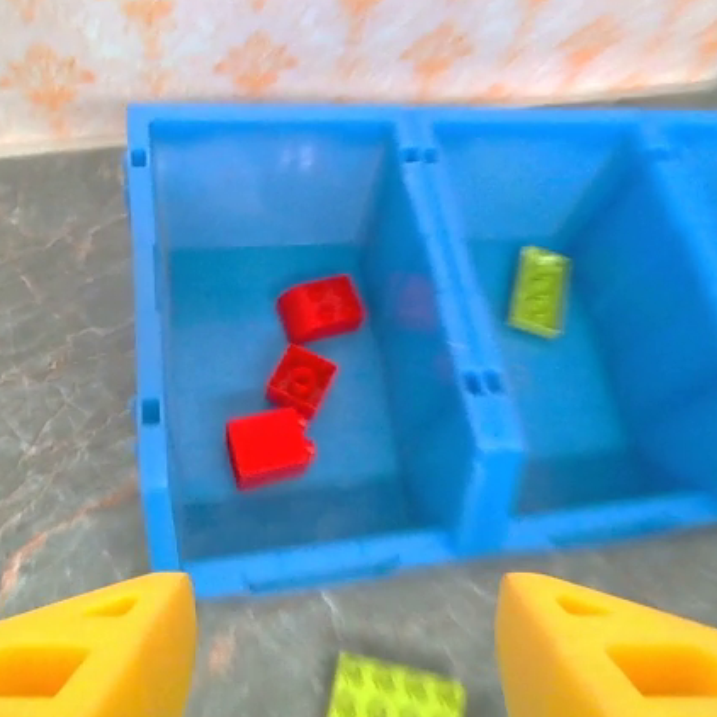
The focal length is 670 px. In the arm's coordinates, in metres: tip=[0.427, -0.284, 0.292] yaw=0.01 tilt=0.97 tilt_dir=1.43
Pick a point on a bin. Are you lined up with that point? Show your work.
Bin: at (150, 457)
Spot straight below the gripper: (233, 687)
Gap right in the picture ≈ -0.044 m
Gap up in the picture ≈ 0.076 m
Picture right, in the arm's axes = (cos(yaw), sin(yaw)) = (cos(0.01), sin(0.01)) = (1.000, 0.010)
Picture up, in the arm's axes = (-sin(yaw), cos(yaw)) = (-0.010, 1.000)
Move = gap right * picture right + gap up * picture up = -0.044 * (1.000, 0.010) + 0.076 * (-0.010, 1.000) = (-0.045, 0.076) m
Target = tip + move = (0.427, -0.284) + (-0.045, 0.076) = (0.382, -0.208) m
Distance to move = sqrt((-0.045)^2 + 0.076^2) = 0.088 m
Lined up (within 0.02 m)? 0.088 >= 0.02, so no
